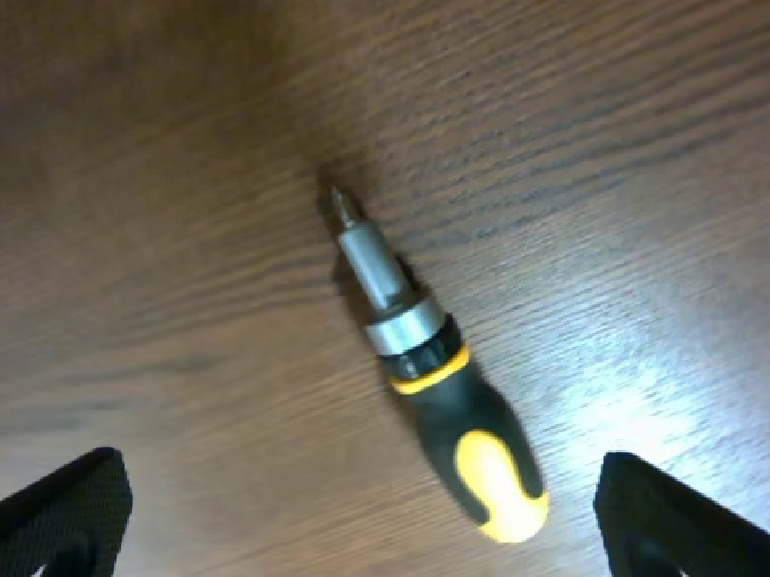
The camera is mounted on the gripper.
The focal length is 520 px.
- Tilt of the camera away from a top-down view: 18 deg
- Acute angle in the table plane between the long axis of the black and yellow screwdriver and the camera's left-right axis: 59 deg
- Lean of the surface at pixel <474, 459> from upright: 87 deg
